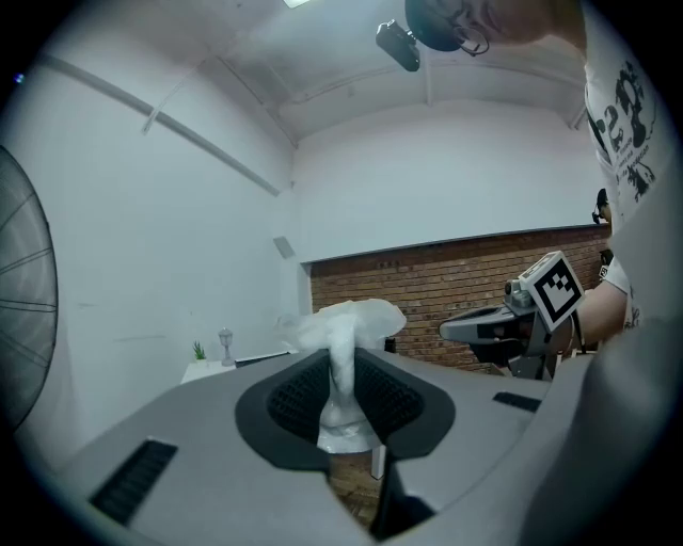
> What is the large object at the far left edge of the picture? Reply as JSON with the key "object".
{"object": "fan"}
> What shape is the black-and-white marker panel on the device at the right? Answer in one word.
Square
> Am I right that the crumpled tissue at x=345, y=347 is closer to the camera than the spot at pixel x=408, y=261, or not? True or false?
True.
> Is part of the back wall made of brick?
Yes, the lower part of the back wall is brick.
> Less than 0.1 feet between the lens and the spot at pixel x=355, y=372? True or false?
False.
